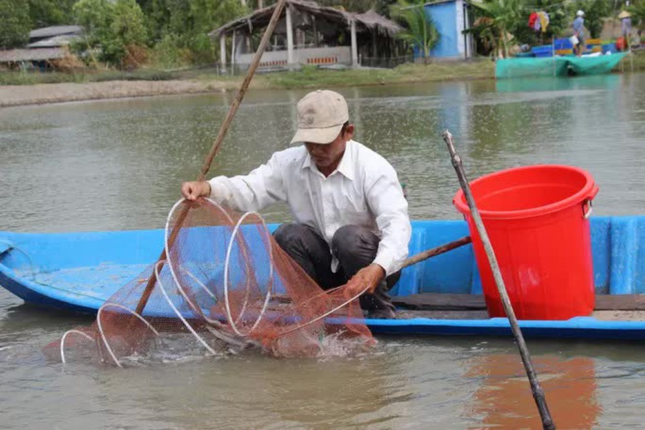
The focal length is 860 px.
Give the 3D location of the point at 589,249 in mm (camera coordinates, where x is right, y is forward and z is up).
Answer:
(1301, 4215, -167)

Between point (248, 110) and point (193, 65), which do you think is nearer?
point (248, 110)

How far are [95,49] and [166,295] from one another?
35143 millimetres

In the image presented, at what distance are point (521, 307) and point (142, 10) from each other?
41.5 metres

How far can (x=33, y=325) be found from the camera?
528 centimetres

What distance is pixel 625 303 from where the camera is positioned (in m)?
4.31

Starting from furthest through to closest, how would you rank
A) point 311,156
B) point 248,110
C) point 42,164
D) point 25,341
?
point 248,110
point 42,164
point 25,341
point 311,156

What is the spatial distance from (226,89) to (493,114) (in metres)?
15.7

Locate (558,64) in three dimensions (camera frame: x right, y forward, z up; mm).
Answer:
(7230, 26500, 4629)

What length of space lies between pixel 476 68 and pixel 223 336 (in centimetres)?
2675

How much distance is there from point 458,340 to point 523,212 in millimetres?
809

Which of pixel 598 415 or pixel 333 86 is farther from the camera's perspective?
pixel 333 86

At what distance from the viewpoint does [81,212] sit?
897 centimetres

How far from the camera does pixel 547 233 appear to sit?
3.98 metres

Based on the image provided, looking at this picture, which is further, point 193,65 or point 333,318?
point 193,65

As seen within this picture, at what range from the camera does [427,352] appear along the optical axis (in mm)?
4289

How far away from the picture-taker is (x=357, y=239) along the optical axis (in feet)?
13.5

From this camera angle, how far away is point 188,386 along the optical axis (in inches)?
162

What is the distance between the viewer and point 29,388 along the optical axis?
4230 millimetres

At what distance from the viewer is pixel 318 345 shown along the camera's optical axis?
4266 mm

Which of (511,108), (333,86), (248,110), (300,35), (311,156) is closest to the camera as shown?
(311,156)

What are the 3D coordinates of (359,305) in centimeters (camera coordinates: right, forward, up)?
(18, 412, -43)

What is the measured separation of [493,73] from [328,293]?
25.8 metres
